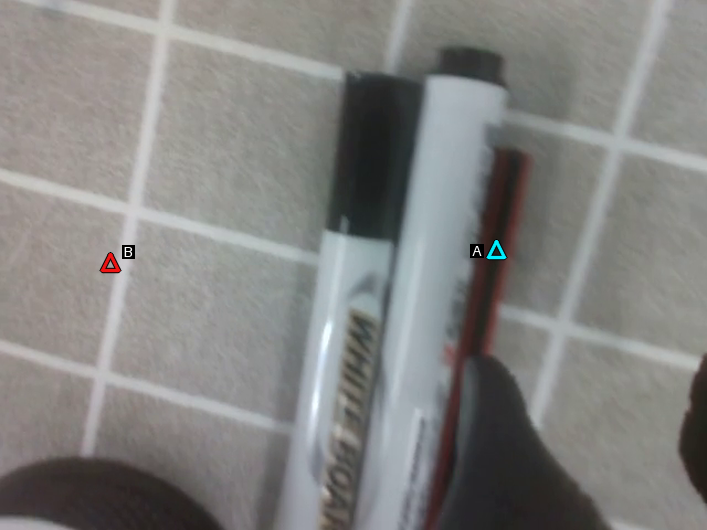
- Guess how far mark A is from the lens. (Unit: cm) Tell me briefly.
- The depth is 14.9 cm.
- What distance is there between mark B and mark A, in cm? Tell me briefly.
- It's about 9.5 cm.
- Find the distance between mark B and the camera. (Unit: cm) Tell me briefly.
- 16.9 cm.
